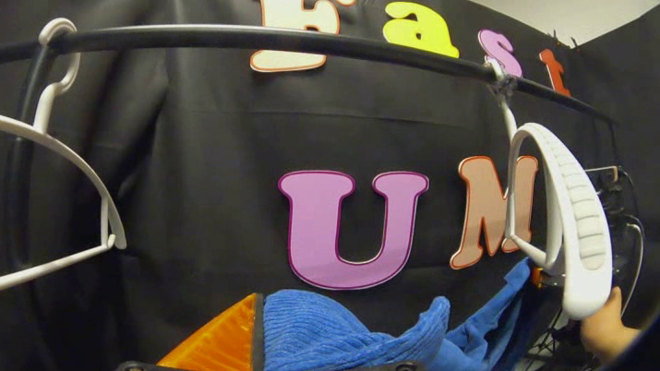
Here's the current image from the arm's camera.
Find the depth of the spot at (67, 23). Don't use digits.
four inches
The spot at (98, 353) and the spot at (143, 347): which is further from the camera?
the spot at (143, 347)
Who is nearer to the camera, the spot at (78, 201) or the spot at (141, 150)?
the spot at (78, 201)
distance camera the spot at (334, 51)
Don't use digits.
seven inches
distance from camera to the spot at (142, 236)? Don't use digits.
eighteen inches
Distance, the spot at (67, 23) to the spot at (142, 236)? Don't use digits.
eighteen inches
